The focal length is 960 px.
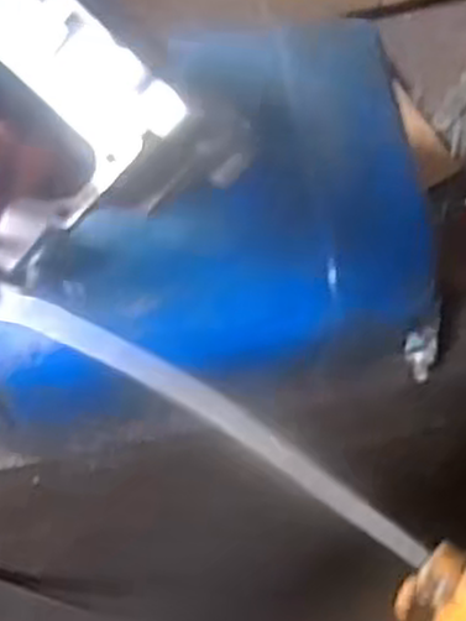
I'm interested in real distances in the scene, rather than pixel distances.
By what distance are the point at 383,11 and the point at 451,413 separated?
1.723ft

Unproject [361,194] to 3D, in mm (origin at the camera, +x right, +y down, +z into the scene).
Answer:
(99, -90, 753)

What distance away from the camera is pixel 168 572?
1.300 meters

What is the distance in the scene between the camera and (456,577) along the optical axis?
0.383 meters

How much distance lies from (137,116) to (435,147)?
548mm

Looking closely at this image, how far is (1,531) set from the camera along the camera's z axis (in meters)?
1.312

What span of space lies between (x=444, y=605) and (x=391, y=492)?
0.917 metres

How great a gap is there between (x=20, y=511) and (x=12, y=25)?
35.92 inches

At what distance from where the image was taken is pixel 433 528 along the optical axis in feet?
4.290

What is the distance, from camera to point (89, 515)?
4.327 ft

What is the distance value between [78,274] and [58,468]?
655mm

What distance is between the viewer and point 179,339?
730 mm

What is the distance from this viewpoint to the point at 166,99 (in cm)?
52.0

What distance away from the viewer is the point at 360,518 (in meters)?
0.396

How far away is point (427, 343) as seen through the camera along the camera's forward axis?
0.927 metres

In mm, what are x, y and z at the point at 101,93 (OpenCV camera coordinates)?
(-73, -121, 528)

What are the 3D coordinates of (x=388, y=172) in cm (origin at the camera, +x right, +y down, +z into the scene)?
(12.1, -10.8, 75.6)

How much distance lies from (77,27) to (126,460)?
0.874 metres

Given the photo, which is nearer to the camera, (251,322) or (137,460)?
(251,322)

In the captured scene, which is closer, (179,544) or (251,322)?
(251,322)
